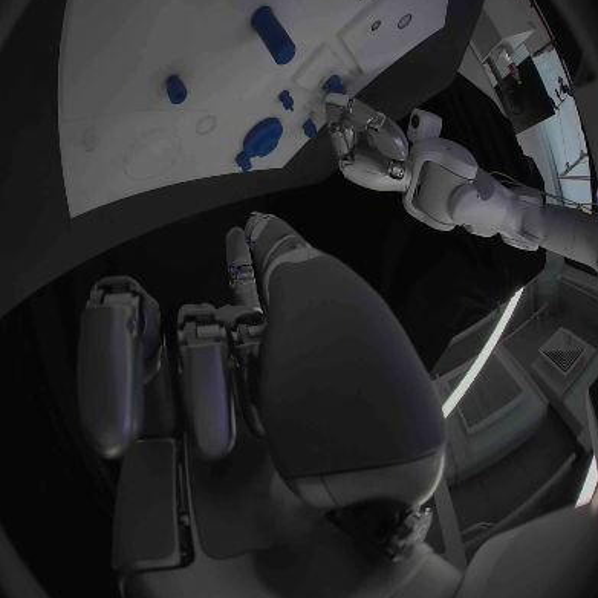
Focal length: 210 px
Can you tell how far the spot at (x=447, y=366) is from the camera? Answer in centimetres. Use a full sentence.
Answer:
The distance from the camera to the spot at (x=447, y=366) is 196.7 cm.
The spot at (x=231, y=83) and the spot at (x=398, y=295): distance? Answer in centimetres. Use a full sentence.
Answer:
The vector from the spot at (x=231, y=83) to the spot at (x=398, y=295) has a length of 106.3 cm.
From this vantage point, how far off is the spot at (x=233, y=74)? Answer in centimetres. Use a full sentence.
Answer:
Judging by eye, the spot at (x=233, y=74) is 12.5 cm from the camera.
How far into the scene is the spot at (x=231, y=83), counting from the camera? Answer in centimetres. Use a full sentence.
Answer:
In camera coordinates, the spot at (x=231, y=83) has a depth of 13.3 cm.
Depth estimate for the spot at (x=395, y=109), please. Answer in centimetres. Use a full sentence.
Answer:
From the viewpoint of this photo, the spot at (x=395, y=109) is 44.4 cm away.
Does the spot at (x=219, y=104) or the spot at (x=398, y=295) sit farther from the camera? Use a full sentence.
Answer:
Of the pair the spot at (x=219, y=104) and the spot at (x=398, y=295), the one farther out is the spot at (x=398, y=295).
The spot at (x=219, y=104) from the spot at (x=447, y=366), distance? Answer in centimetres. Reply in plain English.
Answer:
Straight-line distance, the spot at (x=219, y=104) to the spot at (x=447, y=366): 265.1 cm.
